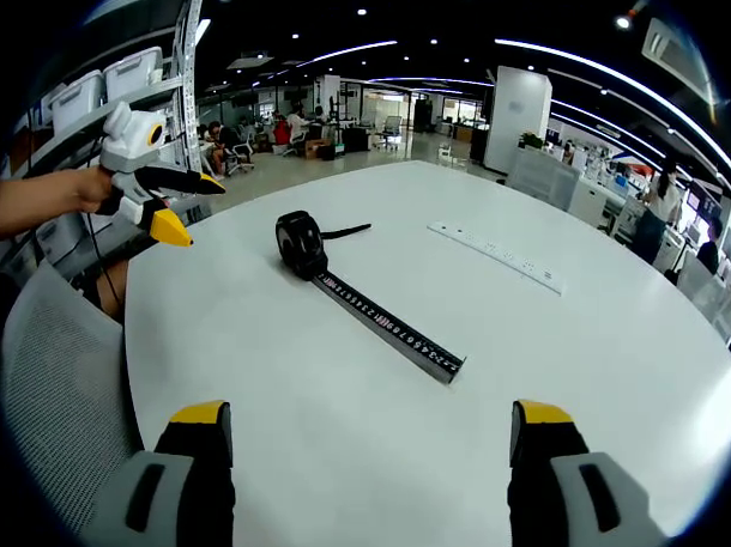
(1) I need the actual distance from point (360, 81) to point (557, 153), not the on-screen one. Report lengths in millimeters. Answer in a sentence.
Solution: The real-world distance between point (360, 81) and point (557, 153) is approximately 4786 mm.
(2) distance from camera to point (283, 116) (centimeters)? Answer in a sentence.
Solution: Measured from the camera, point (283, 116) is 474 cm away.
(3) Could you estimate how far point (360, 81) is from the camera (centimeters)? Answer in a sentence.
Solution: Point (360, 81) has a depth from the camera of 500 cm.
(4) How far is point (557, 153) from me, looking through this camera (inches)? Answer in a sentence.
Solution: From the lens, point (557, 153) is about 133 in away.
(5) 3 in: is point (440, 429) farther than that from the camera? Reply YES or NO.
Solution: YES.
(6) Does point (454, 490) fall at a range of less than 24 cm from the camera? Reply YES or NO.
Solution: YES.
